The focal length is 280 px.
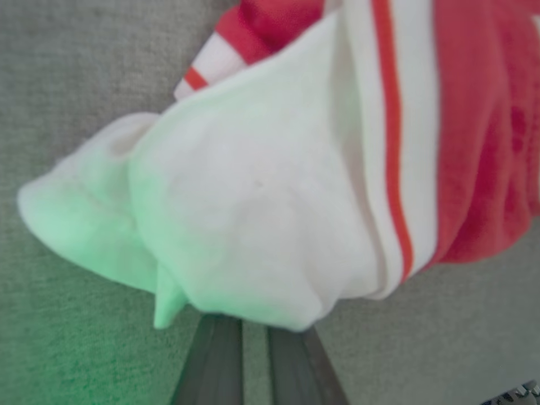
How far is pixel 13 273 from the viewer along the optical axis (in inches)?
2.93

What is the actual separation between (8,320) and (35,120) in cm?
6.0

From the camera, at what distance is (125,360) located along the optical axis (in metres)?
0.089

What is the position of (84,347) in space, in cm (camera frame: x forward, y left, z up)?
(8.4, 5.9, -4.7)

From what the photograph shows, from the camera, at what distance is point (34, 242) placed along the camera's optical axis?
76 mm

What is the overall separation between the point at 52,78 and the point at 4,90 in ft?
0.039

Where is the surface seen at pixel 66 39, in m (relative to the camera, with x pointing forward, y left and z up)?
(0.067, 0.054, 0.043)

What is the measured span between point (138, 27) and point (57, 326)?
9.2cm

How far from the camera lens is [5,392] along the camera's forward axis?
77 millimetres

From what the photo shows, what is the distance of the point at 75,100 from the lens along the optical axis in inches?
2.83

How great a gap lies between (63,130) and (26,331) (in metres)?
0.062

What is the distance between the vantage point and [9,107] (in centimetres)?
6.6

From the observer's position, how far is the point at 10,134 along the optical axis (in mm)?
68

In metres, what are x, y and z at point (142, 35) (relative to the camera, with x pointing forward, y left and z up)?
(0.073, 0.036, 0.047)

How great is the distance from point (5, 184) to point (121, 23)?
5.5 centimetres

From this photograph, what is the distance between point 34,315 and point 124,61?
0.263ft

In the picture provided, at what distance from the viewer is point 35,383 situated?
3.17 inches

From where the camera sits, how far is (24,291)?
7.6cm
